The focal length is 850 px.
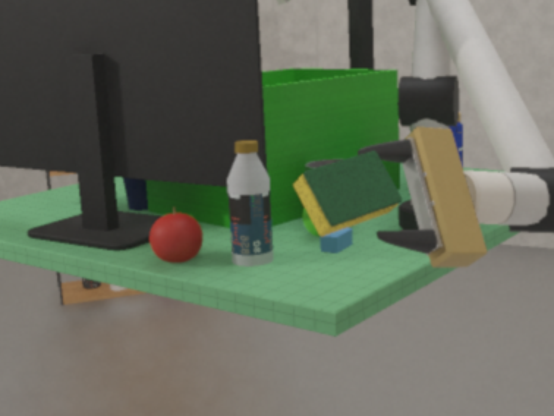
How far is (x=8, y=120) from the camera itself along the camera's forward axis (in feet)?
4.717

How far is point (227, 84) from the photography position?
1.162 metres

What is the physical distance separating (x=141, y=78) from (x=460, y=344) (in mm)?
1801

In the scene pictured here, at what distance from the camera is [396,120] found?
1.531 meters

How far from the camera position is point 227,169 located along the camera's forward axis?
119.4cm

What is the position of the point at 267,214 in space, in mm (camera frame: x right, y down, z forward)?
(-12, 9, 1130)

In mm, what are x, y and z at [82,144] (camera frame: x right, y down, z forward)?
(-297, -98, 1310)

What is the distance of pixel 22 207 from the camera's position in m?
1.576

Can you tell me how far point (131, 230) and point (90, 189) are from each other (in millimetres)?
90

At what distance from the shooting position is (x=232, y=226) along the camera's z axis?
113.5cm

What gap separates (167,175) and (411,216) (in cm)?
36.5

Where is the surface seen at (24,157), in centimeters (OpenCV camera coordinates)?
(-42.2, -8.5, 143.4)

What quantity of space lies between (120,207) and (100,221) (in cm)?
21.0

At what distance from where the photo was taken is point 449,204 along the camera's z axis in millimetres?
864

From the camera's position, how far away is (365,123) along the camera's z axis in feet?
4.821

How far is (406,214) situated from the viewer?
1255 millimetres
